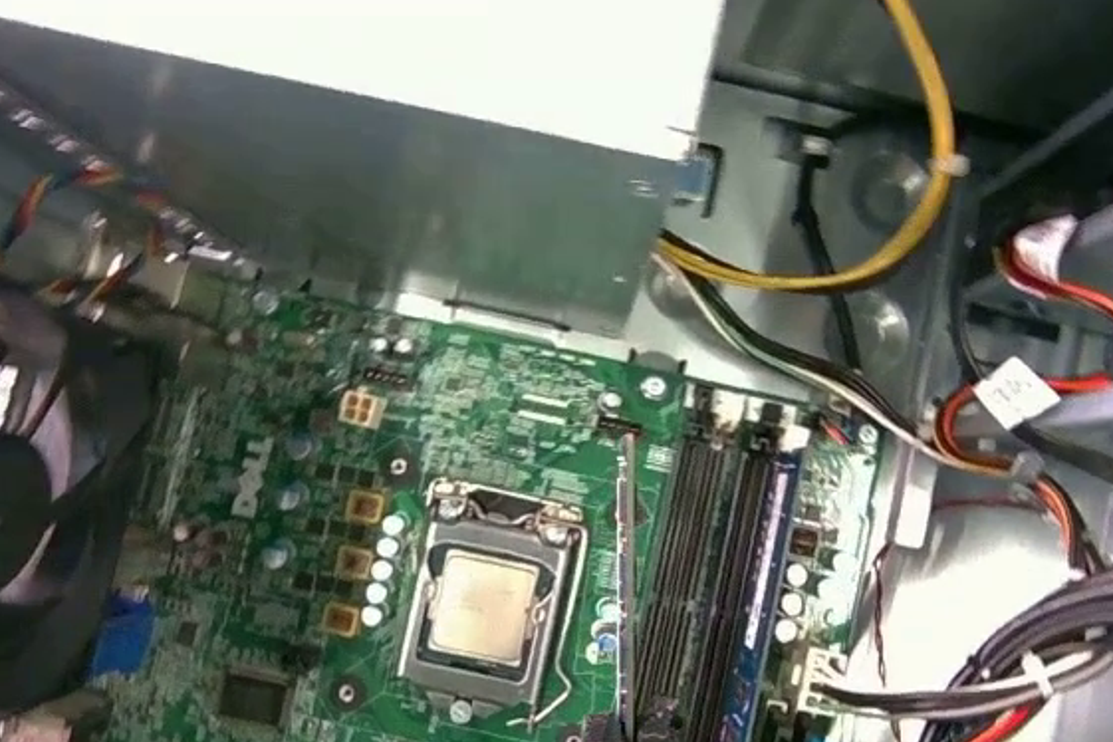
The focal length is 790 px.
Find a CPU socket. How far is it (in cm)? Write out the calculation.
Pixel: (496, 586)
Opposite edges: (471, 701), (513, 492)
Size in the image = √((513 - 471)² + (701 - 492)²) = 213 px
Actual size ≈ 6.7 cm
Distance = focal length × actual size / size in the image = 790 × 6.7 / 213 = 24.8 cm
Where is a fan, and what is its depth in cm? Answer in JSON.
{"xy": [52, 389], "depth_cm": 18.1}
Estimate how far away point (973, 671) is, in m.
0.214
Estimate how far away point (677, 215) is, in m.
0.276
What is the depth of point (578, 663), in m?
0.255
